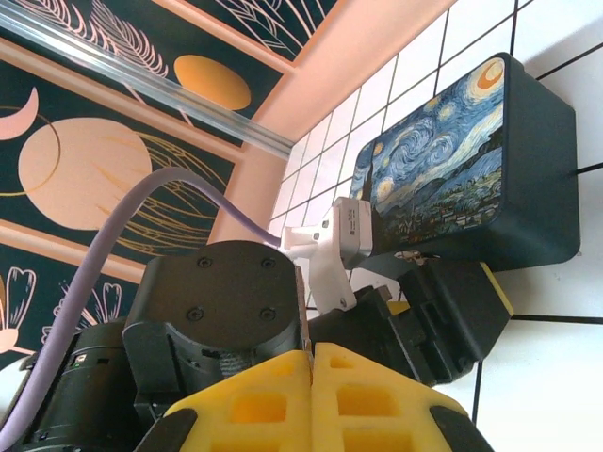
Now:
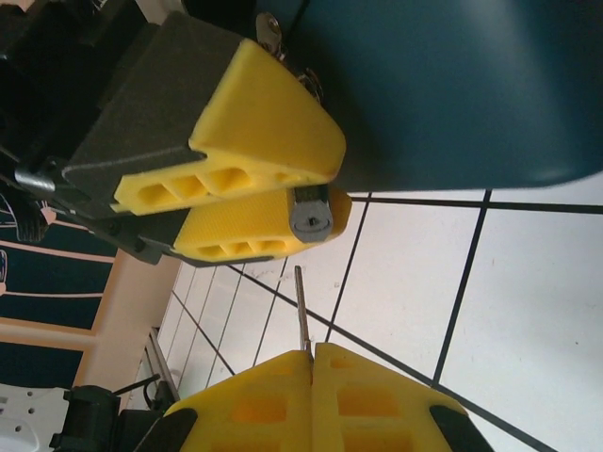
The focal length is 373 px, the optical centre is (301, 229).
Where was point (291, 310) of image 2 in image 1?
hidden
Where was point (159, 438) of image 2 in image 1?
on the gripper
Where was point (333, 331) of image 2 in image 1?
hidden
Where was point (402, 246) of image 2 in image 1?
hidden
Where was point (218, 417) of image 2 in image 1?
on the gripper
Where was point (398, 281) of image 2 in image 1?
hidden
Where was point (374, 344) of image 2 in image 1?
hidden
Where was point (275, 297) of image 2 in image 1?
hidden
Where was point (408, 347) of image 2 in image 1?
hidden
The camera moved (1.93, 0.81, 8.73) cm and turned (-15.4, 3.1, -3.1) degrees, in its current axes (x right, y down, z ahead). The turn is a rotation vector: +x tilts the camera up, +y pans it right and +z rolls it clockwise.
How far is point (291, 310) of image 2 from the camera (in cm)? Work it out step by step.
Match in image 1: hidden, so can't triangulate
Estimated depth ~ 33.4 cm
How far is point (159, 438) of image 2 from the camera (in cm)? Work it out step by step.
Match in image 1: it moves with the camera, so can't triangulate
Estimated depth ~ 5.5 cm
